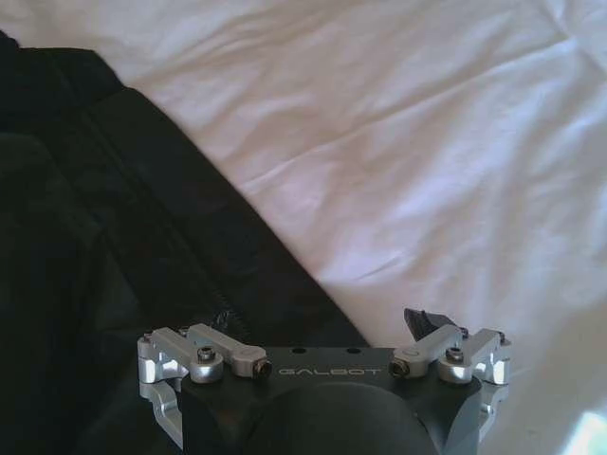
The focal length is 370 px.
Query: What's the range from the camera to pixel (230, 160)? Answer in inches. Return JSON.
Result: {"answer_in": 13.0}
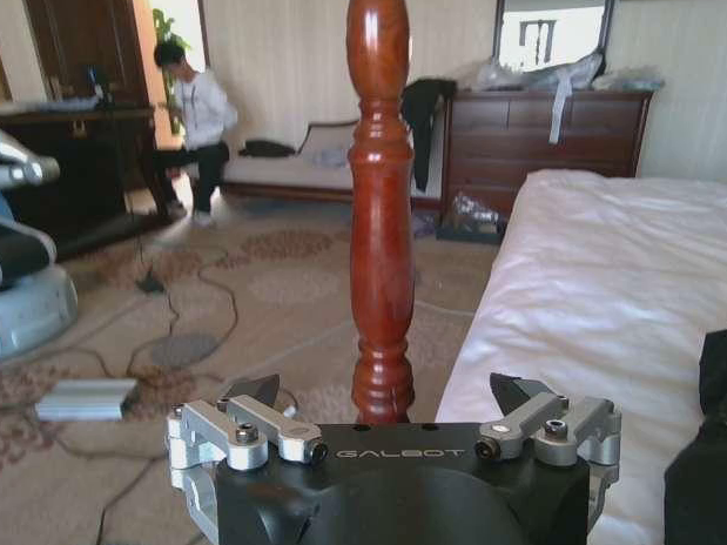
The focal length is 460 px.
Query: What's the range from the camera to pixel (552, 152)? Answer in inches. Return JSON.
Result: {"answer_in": 113.1}
